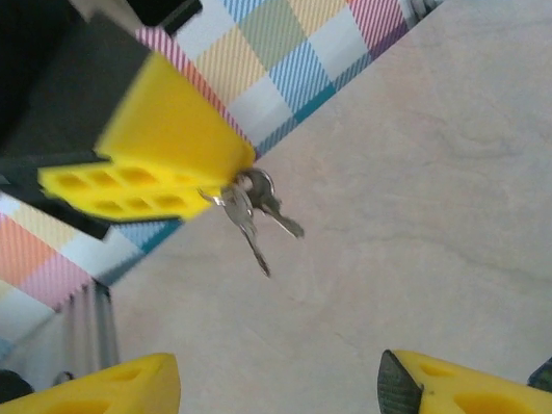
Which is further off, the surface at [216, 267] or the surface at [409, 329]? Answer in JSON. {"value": "surface at [216, 267]"}
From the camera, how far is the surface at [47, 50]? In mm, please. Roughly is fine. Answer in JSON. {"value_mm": 133}
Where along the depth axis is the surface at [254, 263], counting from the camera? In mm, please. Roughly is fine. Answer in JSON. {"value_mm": 481}
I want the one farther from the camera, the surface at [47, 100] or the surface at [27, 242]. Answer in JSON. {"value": "surface at [27, 242]"}
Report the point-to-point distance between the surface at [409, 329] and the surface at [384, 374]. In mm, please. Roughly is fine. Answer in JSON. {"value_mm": 256}
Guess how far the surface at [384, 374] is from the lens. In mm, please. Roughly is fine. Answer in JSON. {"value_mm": 88}
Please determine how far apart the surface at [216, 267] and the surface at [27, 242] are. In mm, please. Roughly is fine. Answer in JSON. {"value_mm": 320}
